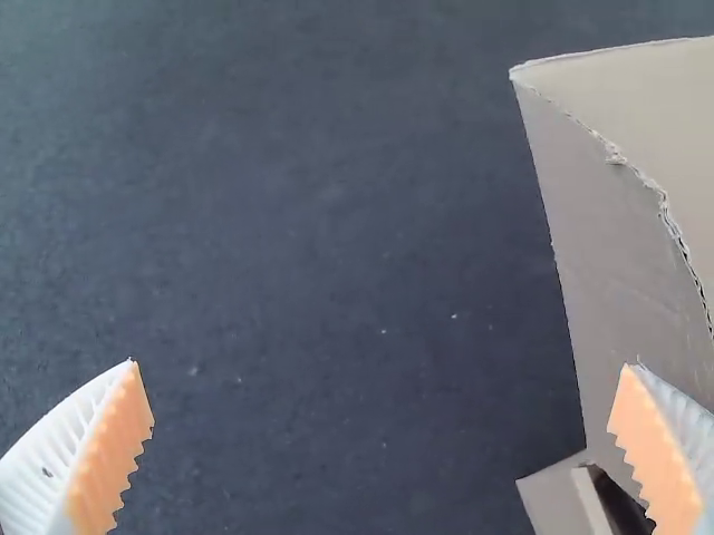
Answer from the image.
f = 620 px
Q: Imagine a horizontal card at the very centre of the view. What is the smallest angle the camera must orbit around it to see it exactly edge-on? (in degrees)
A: 67
